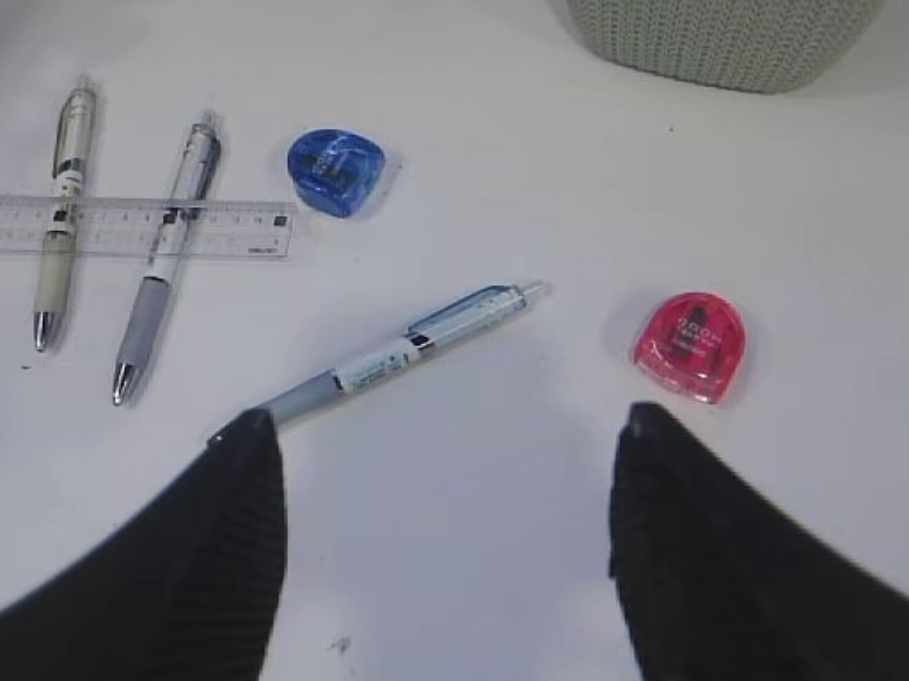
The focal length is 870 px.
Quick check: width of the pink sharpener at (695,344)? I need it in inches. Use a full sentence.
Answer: Width-wise, the pink sharpener at (695,344) comes in at 1.5 in.
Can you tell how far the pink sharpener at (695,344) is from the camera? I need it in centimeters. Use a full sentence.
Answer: Relative to the camera, the pink sharpener at (695,344) sits at a depth of 33.8 cm.
